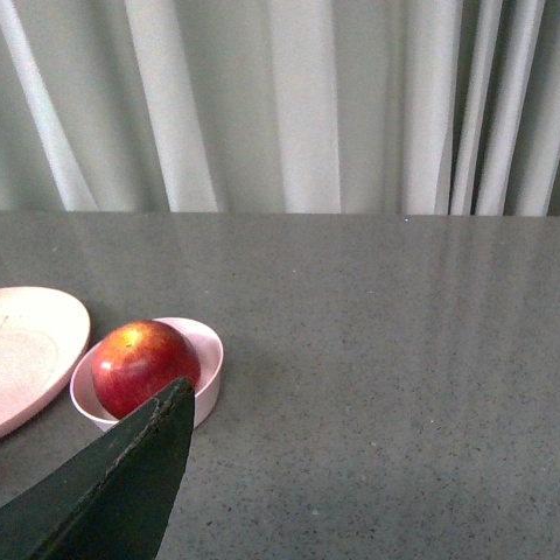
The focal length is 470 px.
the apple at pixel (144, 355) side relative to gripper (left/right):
Left.
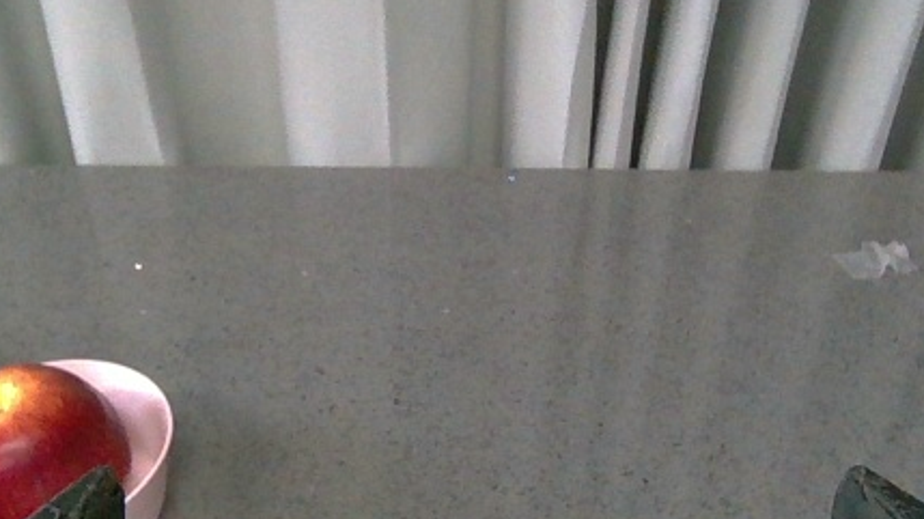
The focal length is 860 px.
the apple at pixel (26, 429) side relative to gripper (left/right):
Left.
